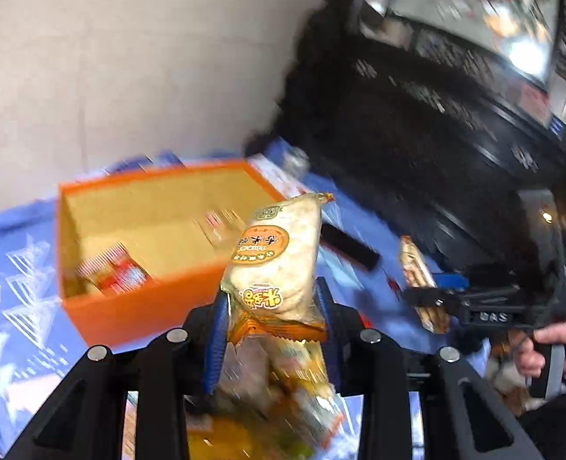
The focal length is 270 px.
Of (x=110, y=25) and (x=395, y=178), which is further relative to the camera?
(x=395, y=178)

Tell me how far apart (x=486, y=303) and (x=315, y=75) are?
0.65m

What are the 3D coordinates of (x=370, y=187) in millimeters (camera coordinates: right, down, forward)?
(219, -104, 644)

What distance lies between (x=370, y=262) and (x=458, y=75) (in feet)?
1.54

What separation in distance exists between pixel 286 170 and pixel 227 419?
574mm

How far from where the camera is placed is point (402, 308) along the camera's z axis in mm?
469

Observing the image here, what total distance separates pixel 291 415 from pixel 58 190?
22.22 inches

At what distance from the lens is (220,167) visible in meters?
0.47

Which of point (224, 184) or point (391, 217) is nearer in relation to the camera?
point (224, 184)

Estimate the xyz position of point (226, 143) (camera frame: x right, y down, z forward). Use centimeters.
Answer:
(-14.7, -22.7, 67.5)

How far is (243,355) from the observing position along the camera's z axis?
0.26 m

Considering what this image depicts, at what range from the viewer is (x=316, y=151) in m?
0.72

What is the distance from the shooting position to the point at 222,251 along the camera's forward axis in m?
0.46

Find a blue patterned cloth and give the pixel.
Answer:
(5, 281)

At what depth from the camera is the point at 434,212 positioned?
0.57 m

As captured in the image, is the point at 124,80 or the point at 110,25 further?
the point at 124,80

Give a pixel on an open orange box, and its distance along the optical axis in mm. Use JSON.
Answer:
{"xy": [136, 307], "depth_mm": 244}

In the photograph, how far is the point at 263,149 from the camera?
0.66 m

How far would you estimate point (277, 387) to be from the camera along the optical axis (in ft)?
0.85
